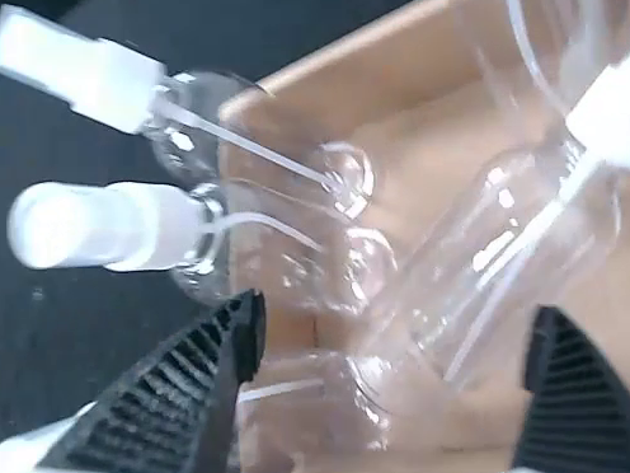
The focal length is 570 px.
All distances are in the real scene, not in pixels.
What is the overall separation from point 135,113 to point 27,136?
31.1cm

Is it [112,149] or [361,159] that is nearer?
[361,159]

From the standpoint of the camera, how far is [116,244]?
0.471 feet

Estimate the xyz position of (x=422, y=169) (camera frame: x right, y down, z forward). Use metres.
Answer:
(0.044, -0.027, 0.234)

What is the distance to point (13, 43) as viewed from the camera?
0.170m

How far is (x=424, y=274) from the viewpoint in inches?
8.67

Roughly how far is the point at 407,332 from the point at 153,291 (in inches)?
6.67

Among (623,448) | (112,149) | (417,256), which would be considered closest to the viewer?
(623,448)

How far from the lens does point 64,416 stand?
362 mm

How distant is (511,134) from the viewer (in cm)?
21.5

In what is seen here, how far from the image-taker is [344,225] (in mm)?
250

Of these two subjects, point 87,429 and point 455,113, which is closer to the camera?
point 87,429

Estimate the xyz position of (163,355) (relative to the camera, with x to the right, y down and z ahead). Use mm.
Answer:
(-28, 22, 107)

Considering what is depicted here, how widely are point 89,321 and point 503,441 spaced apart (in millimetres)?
262

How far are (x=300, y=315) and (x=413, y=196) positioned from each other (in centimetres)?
6.9

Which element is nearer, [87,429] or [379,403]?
[87,429]

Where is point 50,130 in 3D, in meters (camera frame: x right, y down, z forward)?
(-0.194, -0.078, 0.427)

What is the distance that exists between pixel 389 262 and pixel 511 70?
0.291 feet

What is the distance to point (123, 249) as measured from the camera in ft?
0.479

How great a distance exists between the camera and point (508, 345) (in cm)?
20.2

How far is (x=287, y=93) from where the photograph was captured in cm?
23.4

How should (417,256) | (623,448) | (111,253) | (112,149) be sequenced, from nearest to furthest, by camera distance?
(623,448) < (111,253) < (417,256) < (112,149)

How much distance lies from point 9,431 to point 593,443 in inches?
16.05
